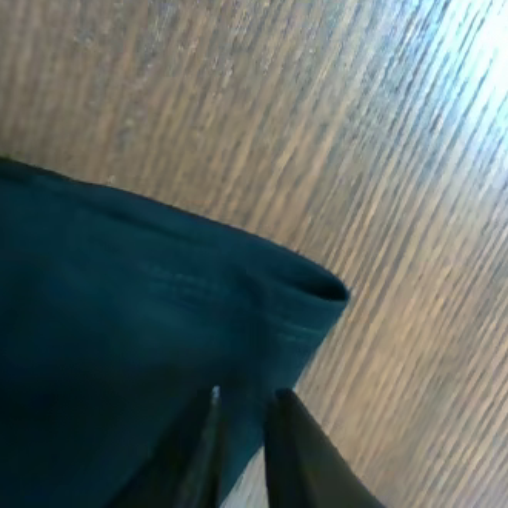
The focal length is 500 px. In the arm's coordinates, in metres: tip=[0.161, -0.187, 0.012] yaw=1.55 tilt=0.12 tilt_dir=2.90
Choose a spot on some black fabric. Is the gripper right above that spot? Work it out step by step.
Black fabric: at (5, 308)
Going straight down, the gripper lands at: (238, 348)
Gap right in the image ~ -0.052 m
Gap up in the image ~ 0.011 m
Image right, in the arm's axes = (cos(yaw), sin(yaw)) = (cos(1.55), sin(1.55)) = (0.021, 1.000)
Image up, in the arm's axes = (-sin(yaw), cos(yaw)) = (-1.000, 0.021)
Move = gap right * image right + gap up * image up = -0.052 * (0.021, 1.000) + 0.011 * (-1.000, 0.021) = (-0.012, -0.052) m
Goal = tip + move = (0.161, -0.187) + (-0.012, -0.052) = (0.149, -0.239) m
Length of the move = sqrt((-0.012)**2 + (-0.052)**2) = 0.053 m
Lined up (within 0.02 m)? 0.053 >= 0.02, so no
